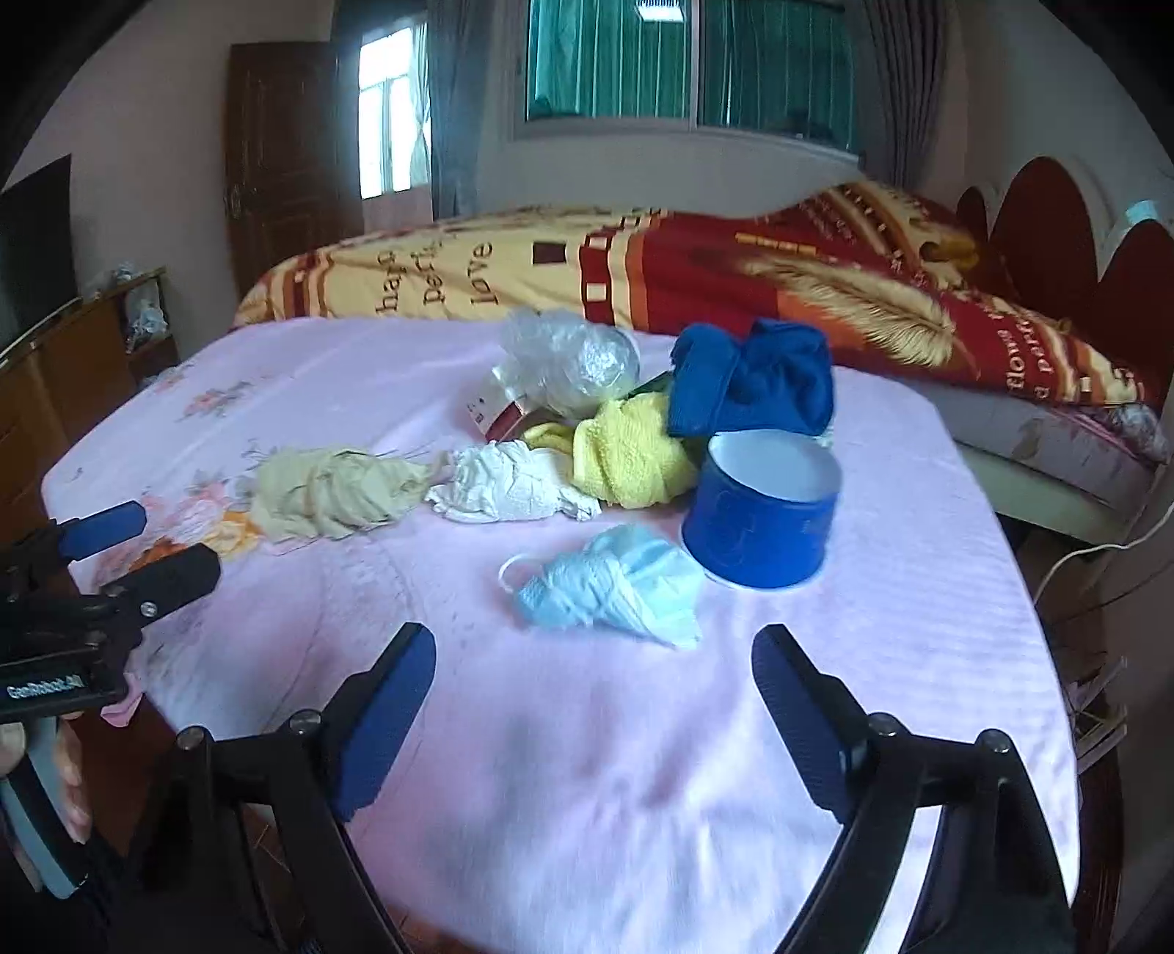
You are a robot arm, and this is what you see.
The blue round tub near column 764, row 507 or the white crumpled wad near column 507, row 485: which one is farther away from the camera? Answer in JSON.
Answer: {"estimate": "white crumpled wad"}
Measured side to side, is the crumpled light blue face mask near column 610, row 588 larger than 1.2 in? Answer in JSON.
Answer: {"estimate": true}
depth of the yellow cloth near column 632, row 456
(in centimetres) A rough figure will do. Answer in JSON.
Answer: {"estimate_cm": 22}
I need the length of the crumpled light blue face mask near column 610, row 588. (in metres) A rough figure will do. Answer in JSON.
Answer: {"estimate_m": 0.07}
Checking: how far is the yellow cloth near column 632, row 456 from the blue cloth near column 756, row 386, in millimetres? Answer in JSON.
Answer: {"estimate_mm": 82}
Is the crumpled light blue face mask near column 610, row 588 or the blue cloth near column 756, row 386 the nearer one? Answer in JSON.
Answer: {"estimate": "crumpled light blue face mask"}
